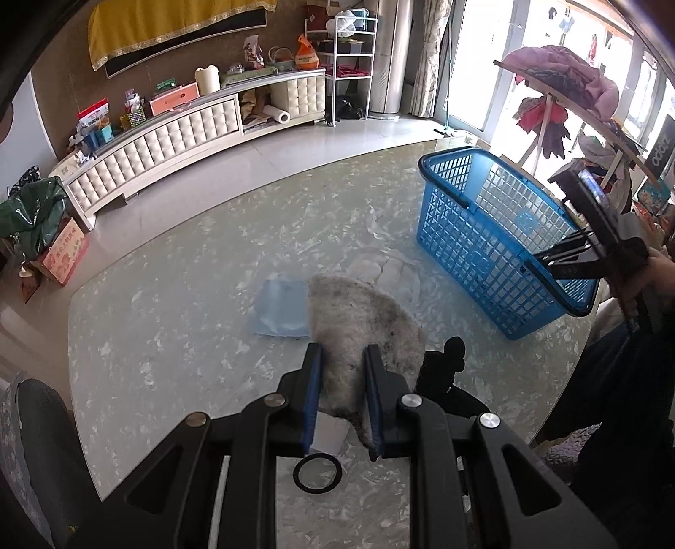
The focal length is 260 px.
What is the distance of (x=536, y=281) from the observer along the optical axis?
0.204 meters

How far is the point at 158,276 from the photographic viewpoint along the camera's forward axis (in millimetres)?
324

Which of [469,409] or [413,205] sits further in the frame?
[413,205]

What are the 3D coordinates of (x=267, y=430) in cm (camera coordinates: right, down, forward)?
(-2.1, 4.2, 6.3)

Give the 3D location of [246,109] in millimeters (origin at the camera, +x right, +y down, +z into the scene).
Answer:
(-596, -1104, 1286)

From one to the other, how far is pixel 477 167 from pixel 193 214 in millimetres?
1125

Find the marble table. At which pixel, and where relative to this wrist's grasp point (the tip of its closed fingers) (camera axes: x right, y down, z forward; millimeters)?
(169, 321), offset (-228, 16, 157)

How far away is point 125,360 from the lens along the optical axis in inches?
9.77

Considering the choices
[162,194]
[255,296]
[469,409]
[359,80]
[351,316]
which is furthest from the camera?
[359,80]

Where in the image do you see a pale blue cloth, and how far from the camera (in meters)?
(281, 311), 0.306 meters

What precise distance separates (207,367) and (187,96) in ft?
4.467

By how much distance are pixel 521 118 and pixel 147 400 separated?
1.251 m

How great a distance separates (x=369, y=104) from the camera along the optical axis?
1588 mm

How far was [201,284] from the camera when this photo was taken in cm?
32.1

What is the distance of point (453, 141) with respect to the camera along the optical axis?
0.618 m

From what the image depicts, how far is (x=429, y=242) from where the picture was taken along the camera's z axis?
340mm

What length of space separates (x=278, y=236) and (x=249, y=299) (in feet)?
0.360

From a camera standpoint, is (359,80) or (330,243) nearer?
(330,243)

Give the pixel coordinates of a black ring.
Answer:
[317,473]

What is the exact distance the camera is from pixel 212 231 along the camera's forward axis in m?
0.376
